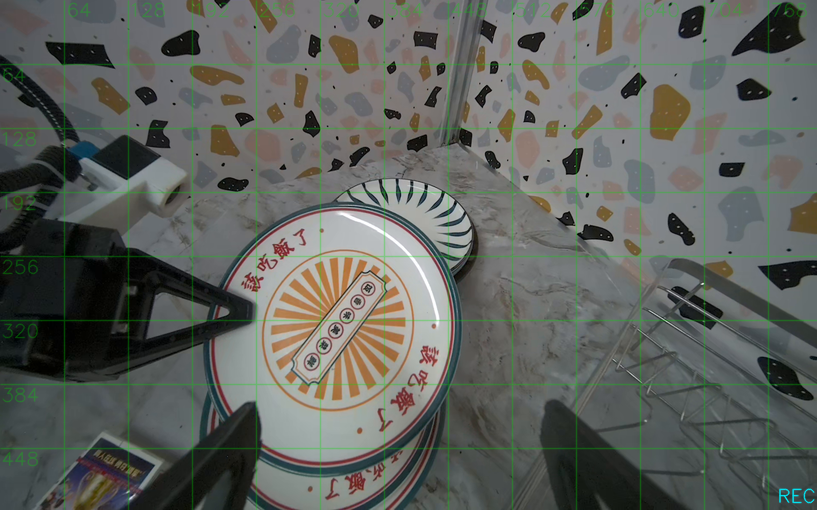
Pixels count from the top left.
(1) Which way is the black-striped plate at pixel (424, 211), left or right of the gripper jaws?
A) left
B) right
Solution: B
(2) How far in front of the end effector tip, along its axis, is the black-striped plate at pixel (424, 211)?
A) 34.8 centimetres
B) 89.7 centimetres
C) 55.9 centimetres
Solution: A
